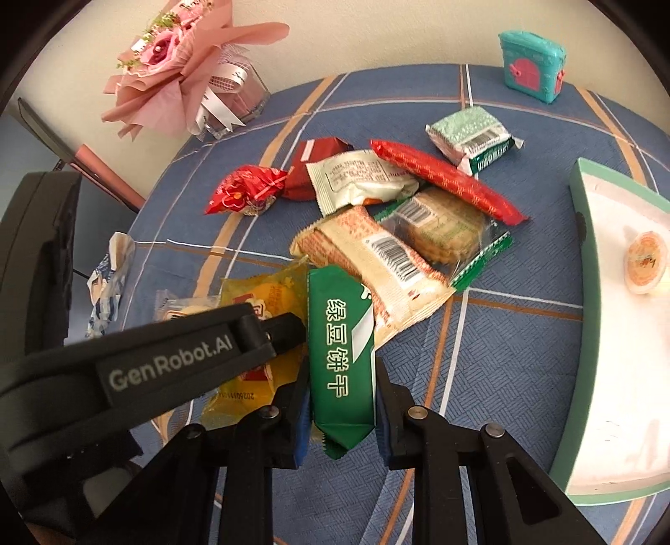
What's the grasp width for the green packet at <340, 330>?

2.5 cm

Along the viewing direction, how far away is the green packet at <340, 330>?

9.9 cm

